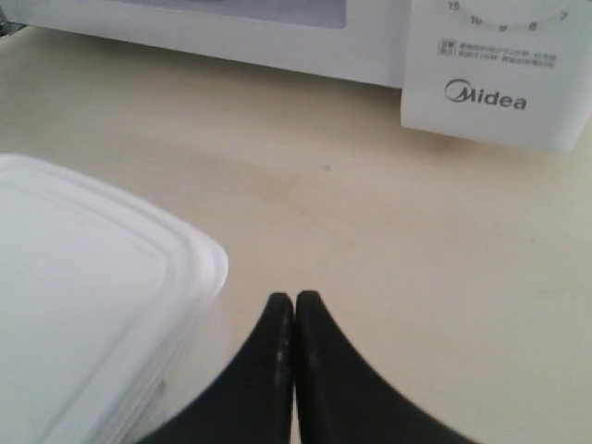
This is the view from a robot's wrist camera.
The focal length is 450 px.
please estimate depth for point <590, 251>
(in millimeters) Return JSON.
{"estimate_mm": 205}
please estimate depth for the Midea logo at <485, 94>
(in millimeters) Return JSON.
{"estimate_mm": 210}
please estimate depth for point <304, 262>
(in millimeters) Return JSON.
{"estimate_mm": 217}
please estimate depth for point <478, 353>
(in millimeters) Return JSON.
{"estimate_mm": 179}
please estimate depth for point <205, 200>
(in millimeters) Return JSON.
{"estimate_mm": 254}
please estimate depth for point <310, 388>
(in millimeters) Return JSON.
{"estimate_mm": 76}
